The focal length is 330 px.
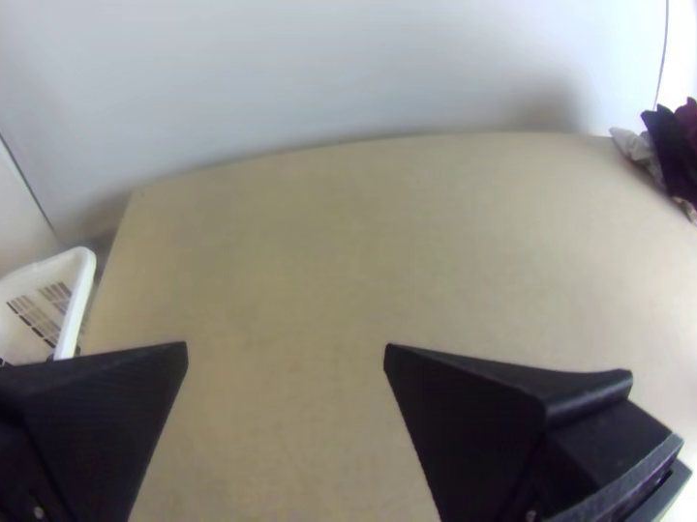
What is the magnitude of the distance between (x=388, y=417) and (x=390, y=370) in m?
0.180

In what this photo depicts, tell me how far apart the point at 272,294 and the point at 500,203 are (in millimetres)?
326

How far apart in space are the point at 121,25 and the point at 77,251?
395 mm

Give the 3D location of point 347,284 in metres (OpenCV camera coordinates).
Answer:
(-0.001, 0.025, 0.348)

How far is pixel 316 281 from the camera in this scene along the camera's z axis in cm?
35.3

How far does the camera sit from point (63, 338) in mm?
271

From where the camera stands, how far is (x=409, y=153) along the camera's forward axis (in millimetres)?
512

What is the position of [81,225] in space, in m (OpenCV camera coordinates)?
(-0.658, -0.095, 0.638)

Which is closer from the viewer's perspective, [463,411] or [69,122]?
[463,411]

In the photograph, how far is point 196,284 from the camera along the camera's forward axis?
35.4cm

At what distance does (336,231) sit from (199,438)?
0.894ft

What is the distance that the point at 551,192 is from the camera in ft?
1.460

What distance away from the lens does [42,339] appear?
18.08 inches

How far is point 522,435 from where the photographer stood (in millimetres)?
51

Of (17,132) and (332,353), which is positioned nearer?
(332,353)

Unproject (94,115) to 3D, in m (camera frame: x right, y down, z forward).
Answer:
(-0.474, -0.294, 0.462)

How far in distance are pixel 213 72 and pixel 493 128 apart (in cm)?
60.5

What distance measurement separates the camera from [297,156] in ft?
1.706

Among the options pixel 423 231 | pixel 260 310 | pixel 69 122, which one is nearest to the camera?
pixel 260 310

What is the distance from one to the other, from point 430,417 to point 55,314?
655mm

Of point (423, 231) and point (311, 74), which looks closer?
point (423, 231)

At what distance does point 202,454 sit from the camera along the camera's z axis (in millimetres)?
230

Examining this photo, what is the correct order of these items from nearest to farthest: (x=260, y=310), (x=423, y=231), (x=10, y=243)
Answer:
1. (x=260, y=310)
2. (x=423, y=231)
3. (x=10, y=243)
